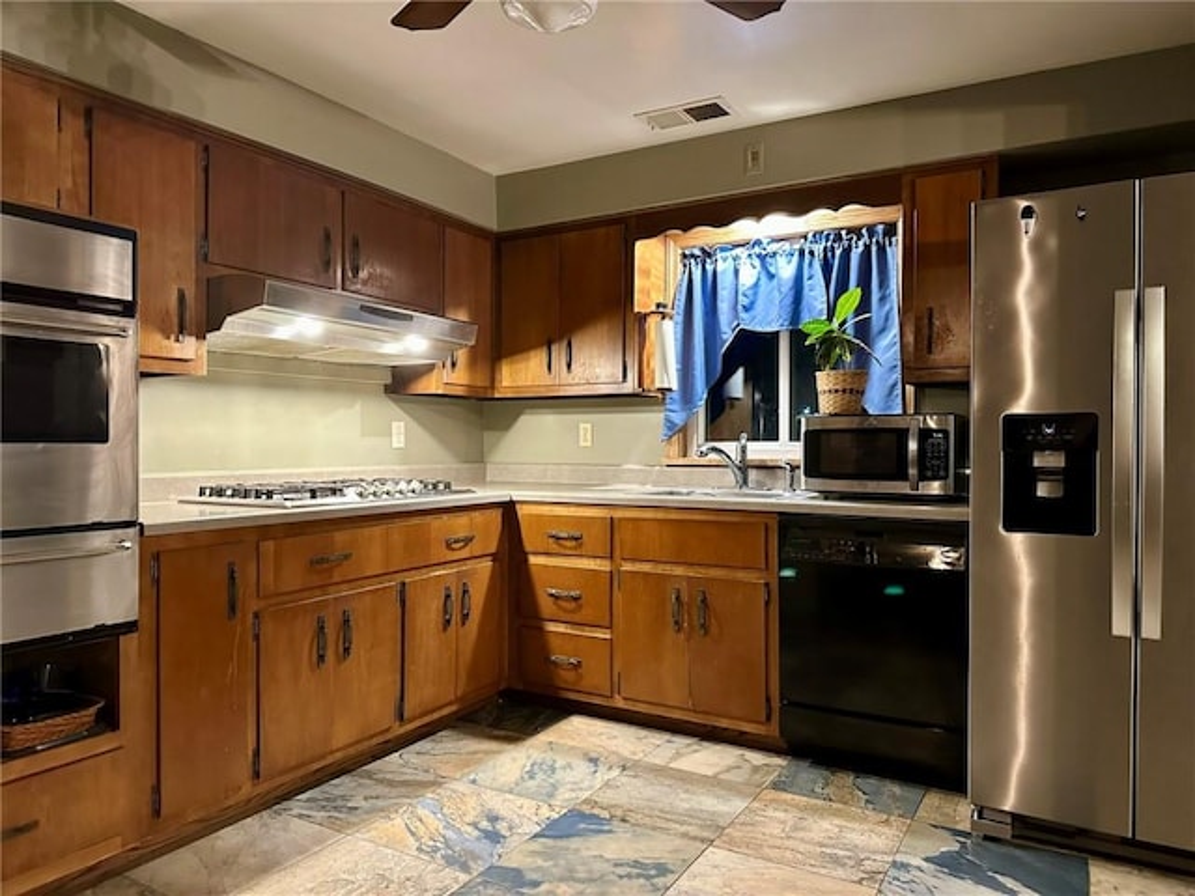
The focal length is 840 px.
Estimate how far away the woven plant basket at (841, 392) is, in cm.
314.6
